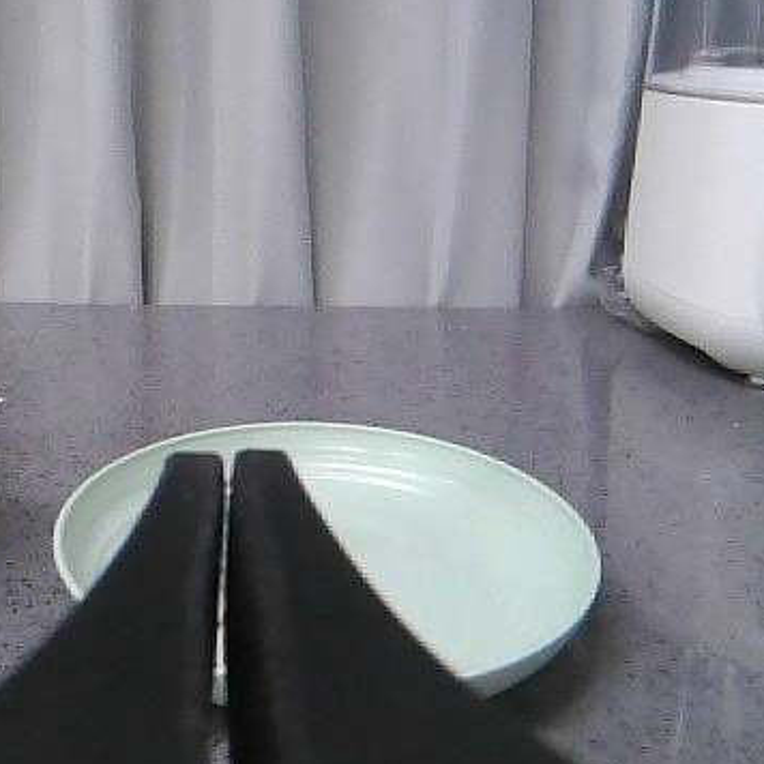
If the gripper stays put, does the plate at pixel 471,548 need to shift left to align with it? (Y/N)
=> Y
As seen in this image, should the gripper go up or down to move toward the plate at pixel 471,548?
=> down
